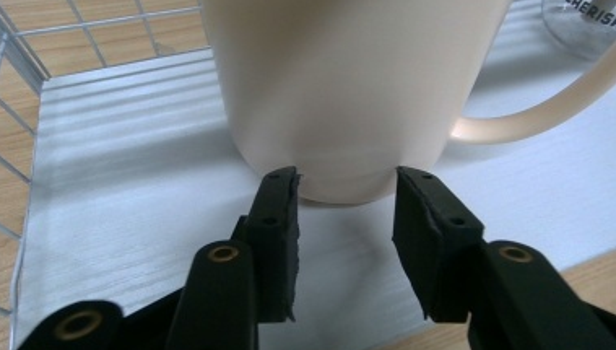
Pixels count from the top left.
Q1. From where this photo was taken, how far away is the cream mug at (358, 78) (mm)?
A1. 85 mm

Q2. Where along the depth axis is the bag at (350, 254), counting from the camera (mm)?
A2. no bag in view

